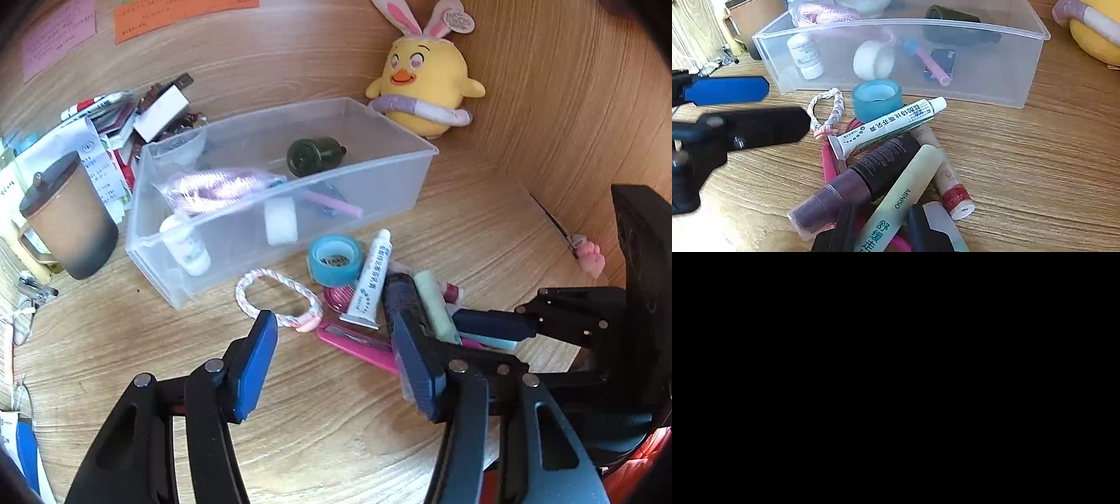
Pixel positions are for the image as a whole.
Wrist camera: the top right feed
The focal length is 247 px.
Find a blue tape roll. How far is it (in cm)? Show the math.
Position in the image: (876, 96)
Opposite edges: (852, 104), (902, 94)
Size in the image = √((902 − 852)² + (104 − 94)²) = 51 px
Real size ≈ 3.8 cm
Distance from the camera = focal length × real size / size in the image = 247 × 3.8 / 51 = 18.4 cm
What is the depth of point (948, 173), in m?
0.143
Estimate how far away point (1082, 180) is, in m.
0.133
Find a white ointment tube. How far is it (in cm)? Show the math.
Position in the image: (888, 124)
Opposite edges: (833, 150), (946, 103)
Size in the image = √((946 − 833)² + (150 − 103)²) = 122 px
Real size ≈ 8.6 cm
Distance from the camera = focal length × real size / size in the image = 247 × 8.6 / 122 = 17.4 cm
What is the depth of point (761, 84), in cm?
14.8
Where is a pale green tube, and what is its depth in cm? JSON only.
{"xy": [896, 214], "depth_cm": 11.9}
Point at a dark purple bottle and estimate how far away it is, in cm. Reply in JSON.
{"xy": [852, 190], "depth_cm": 13.1}
